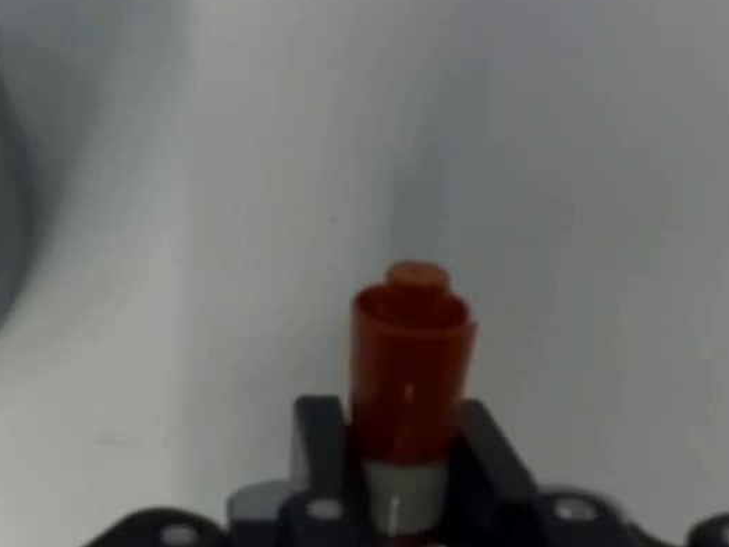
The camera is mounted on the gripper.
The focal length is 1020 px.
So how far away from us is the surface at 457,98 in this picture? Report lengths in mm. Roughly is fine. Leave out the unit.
233
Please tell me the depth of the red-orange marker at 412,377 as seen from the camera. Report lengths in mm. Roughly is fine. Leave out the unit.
150
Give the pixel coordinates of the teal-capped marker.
not in view
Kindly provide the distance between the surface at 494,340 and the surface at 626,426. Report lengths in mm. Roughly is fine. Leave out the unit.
34
